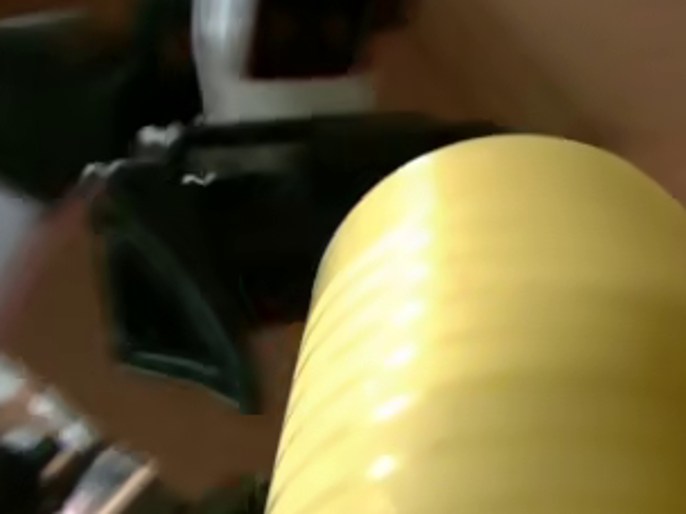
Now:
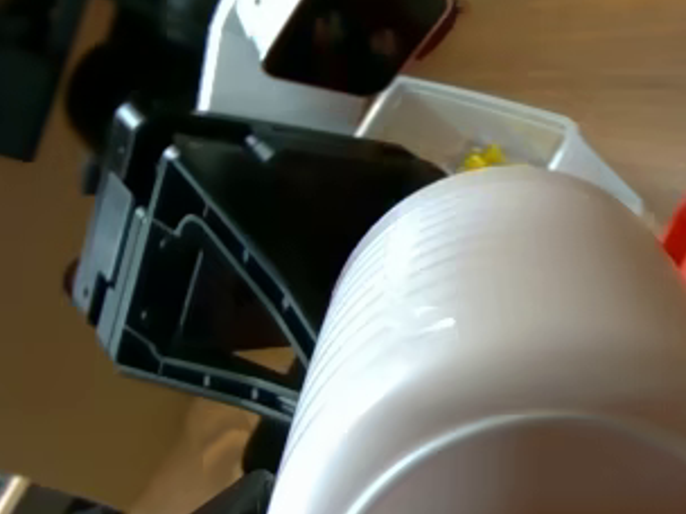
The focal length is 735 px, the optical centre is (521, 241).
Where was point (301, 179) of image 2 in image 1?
moved
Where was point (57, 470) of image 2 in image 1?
[185, 472]
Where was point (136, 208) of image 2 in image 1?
moved
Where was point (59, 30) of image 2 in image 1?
moved
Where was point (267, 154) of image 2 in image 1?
moved
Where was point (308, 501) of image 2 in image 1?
moved
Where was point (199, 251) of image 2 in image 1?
moved
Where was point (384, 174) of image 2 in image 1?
moved
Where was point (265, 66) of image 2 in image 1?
moved
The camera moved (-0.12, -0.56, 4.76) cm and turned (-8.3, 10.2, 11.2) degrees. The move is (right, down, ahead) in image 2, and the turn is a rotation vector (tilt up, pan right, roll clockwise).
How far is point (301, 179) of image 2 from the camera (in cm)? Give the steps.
In image 1: it moved, so can't triangulate
Depth ≈ 19.1 cm
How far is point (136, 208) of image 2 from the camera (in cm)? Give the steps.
In image 1: it moved, so can't triangulate
Depth ≈ 17.7 cm
